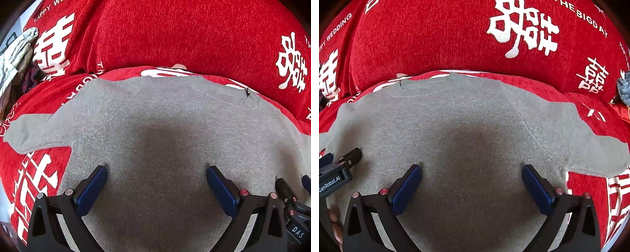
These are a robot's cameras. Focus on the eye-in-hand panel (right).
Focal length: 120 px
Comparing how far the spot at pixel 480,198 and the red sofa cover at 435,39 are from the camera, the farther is the red sofa cover at 435,39.
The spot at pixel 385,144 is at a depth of 0.131 meters.
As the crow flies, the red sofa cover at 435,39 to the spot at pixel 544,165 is 0.311 meters.
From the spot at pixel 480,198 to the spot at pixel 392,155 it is 0.113 meters.
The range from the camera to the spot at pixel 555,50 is 0.197 meters.
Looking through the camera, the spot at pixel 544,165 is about 0.115 meters away.
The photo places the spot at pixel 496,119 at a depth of 0.160 meters.
